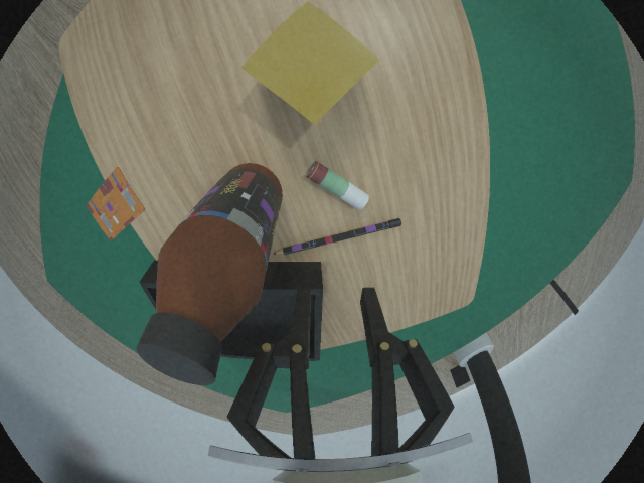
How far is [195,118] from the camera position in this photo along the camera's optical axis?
0.451ft

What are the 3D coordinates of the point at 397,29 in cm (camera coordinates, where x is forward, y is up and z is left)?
(10.7, 15.1, -5.4)

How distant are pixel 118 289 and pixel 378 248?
0.358 m

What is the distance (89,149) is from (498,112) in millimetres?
391

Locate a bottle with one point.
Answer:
[211,274]

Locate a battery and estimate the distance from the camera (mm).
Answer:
[337,185], 163 mm

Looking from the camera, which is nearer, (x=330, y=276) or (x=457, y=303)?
(x=330, y=276)

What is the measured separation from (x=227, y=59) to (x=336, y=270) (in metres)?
0.208

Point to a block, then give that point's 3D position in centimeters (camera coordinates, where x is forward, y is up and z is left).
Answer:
(310, 61), at (8.7, 8.7, 0.6)

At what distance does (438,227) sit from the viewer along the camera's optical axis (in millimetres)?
205

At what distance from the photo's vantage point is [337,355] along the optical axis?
33.4 cm

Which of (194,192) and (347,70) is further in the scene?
(194,192)

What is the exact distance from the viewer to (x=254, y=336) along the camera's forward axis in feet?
0.935

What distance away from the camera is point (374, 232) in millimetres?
205

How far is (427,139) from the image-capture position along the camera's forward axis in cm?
15.7

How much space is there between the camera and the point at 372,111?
14.5 cm

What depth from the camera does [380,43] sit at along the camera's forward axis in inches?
4.53

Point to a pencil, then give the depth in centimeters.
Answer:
(340, 236), 19.8 centimeters

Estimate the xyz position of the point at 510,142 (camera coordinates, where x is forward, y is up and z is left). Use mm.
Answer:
(154, 96, -182)

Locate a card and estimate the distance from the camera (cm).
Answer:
(115, 204), 16.7 cm

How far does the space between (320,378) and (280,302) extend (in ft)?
0.811

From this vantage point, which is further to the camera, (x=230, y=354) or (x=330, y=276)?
(x=230, y=354)
